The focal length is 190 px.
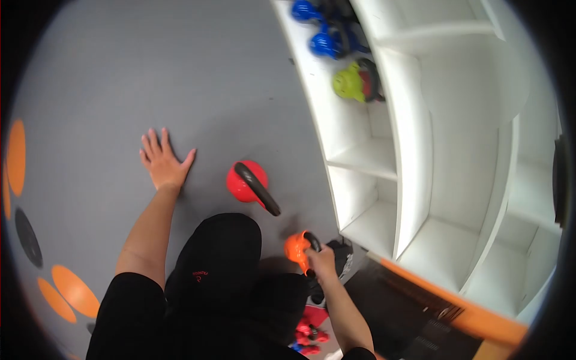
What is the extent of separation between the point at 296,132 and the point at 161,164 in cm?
42.8

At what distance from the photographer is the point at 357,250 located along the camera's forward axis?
1049 millimetres

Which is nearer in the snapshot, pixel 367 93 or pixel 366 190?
pixel 367 93

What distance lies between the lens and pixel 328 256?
0.464 meters

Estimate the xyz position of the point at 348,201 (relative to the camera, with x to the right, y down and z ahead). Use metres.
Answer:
(0.277, 0.090, 0.778)

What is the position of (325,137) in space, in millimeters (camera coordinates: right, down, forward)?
(146, -161, 654)

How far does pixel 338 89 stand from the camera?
23.49 inches

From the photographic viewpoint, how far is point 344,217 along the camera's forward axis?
2.626 feet

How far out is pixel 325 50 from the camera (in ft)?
1.686

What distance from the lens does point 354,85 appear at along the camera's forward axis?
1.829 ft

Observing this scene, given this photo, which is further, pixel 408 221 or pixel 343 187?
pixel 343 187

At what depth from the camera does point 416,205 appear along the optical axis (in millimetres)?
517

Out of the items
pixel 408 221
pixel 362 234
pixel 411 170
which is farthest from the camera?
pixel 362 234

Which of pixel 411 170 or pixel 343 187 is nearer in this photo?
pixel 411 170

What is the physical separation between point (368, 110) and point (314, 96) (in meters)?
0.322

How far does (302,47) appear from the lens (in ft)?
1.732

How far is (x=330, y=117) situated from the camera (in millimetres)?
643

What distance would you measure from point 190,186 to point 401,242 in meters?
0.697

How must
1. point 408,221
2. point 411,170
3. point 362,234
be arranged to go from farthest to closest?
1. point 362,234
2. point 408,221
3. point 411,170

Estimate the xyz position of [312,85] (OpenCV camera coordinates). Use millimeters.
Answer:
(93, -334, 580)

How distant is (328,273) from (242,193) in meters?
0.302

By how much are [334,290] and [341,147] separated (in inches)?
20.40

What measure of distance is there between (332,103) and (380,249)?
2.003 feet
